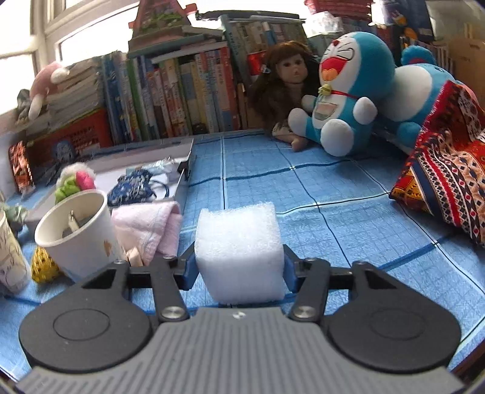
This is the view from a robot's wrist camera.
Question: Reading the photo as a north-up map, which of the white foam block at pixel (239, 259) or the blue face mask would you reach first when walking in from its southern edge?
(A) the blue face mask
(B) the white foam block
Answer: (B)

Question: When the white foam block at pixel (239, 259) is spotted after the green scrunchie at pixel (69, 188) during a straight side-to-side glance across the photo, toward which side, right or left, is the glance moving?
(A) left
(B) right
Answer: (B)

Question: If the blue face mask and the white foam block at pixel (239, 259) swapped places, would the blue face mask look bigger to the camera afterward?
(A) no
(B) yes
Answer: (B)

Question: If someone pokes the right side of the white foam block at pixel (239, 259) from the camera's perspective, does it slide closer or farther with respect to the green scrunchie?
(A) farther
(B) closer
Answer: (B)

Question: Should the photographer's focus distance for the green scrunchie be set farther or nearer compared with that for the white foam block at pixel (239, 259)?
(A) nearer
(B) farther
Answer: (B)

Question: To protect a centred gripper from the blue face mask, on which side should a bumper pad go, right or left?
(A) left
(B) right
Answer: (A)

